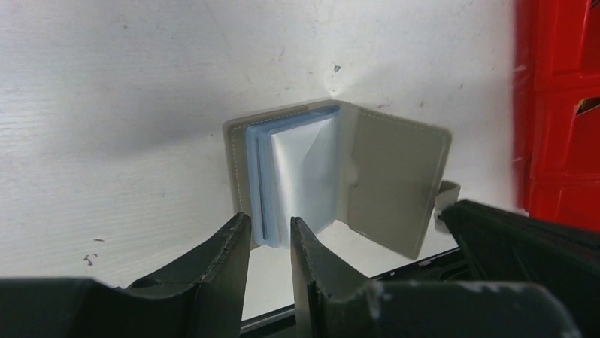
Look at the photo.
Q: Give me the side offset to the stitched taupe card holder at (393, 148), measured from the fingertips.
A: 76 millimeters to the right.
Q: How much distance separates the camera from the stitched taupe card holder?
A: 205 millimeters.
